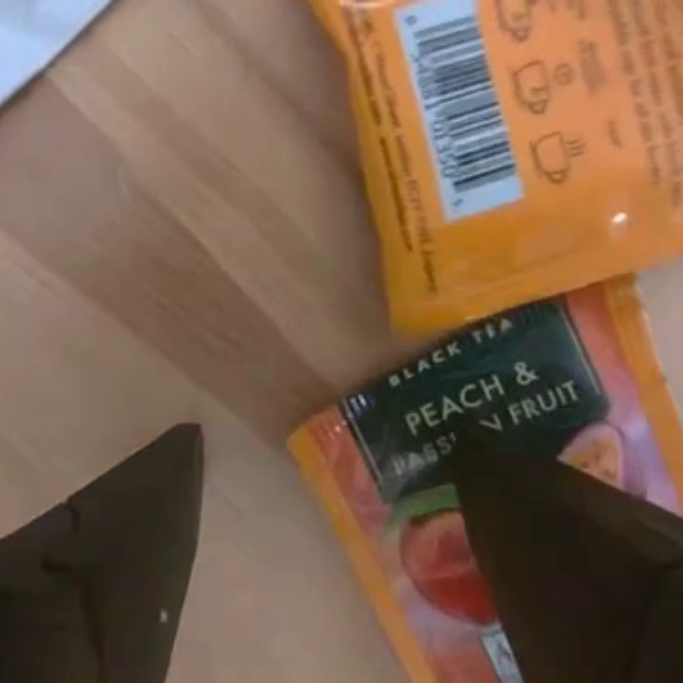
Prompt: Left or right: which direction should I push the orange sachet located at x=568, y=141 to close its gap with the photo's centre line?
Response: Left.

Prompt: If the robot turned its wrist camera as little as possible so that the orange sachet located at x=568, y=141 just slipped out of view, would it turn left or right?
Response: Left.

